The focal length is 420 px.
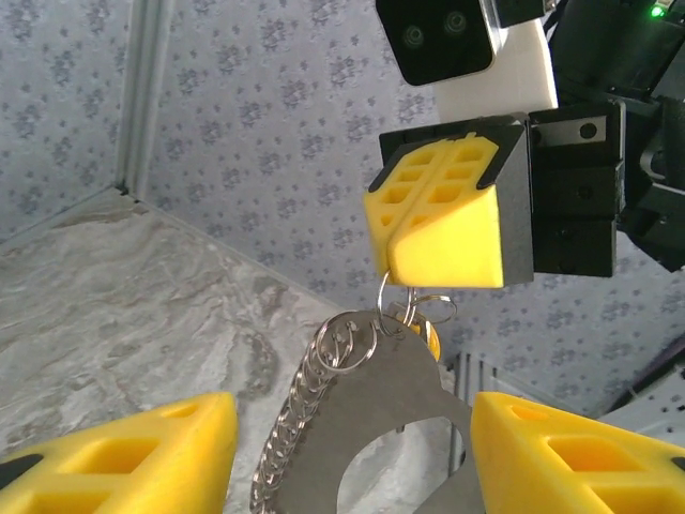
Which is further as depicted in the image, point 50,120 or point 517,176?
point 50,120

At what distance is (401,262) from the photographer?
129mm

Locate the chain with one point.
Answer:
(280, 450)

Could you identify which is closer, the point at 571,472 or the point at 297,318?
the point at 571,472

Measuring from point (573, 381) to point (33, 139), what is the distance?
97.9cm

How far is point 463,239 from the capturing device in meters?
0.130

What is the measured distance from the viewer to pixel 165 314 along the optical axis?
612 mm

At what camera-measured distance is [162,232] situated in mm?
731

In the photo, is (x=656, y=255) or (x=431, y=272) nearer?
(x=431, y=272)

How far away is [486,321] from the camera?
0.781 meters

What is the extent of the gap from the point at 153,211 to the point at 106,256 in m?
0.150

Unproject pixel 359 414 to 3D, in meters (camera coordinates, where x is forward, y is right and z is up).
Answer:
(0.153, 0.004, -0.057)

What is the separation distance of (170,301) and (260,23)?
1.432 ft

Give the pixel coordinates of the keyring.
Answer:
(398, 311)

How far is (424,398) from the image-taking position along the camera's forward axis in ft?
0.467

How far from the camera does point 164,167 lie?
2.605ft

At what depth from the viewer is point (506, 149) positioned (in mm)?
142

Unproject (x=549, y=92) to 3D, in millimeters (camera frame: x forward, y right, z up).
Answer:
(173, 84, 68)

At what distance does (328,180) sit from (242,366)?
33.4 cm
